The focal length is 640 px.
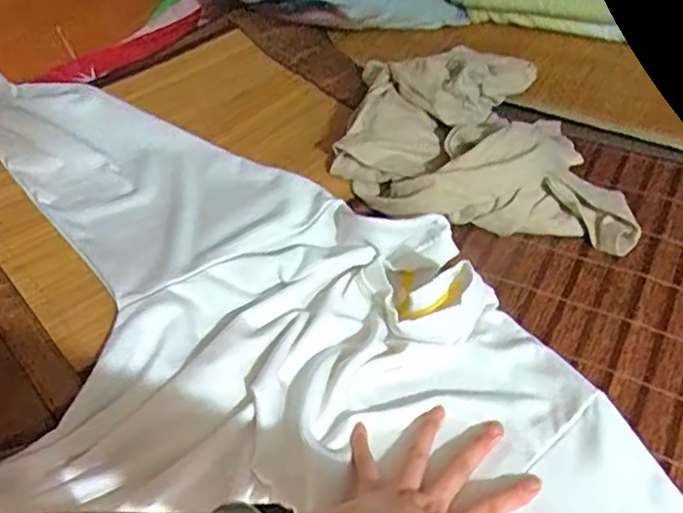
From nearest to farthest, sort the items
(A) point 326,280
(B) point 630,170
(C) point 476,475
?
(C) point 476,475
(A) point 326,280
(B) point 630,170

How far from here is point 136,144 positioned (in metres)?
0.711

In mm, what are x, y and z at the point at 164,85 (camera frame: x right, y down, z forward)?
(-214, -207, 768)

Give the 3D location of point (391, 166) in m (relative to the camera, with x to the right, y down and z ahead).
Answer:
(0.052, -0.093, 0.660)

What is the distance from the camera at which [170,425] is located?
0.518 metres

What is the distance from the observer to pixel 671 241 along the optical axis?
64.2cm

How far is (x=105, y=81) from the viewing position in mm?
759

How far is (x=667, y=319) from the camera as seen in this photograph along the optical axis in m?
0.584

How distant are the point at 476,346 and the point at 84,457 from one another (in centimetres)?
34.0

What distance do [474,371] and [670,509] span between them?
176 millimetres

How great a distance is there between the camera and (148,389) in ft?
1.758

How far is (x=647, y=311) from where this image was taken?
59.1cm

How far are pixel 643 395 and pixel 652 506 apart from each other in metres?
0.097

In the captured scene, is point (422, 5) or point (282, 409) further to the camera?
point (422, 5)

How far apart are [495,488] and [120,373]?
31.9 cm

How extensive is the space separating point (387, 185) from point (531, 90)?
25.8 centimetres

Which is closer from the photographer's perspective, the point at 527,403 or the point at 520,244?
the point at 527,403

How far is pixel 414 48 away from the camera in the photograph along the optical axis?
0.873 metres

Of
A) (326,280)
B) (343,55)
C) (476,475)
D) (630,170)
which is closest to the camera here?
(476,475)

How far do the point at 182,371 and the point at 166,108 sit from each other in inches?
14.38

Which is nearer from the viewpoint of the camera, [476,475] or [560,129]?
[476,475]

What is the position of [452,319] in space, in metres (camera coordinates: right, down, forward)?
(0.097, 0.055, 0.552)

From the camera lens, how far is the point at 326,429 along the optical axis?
0.533m
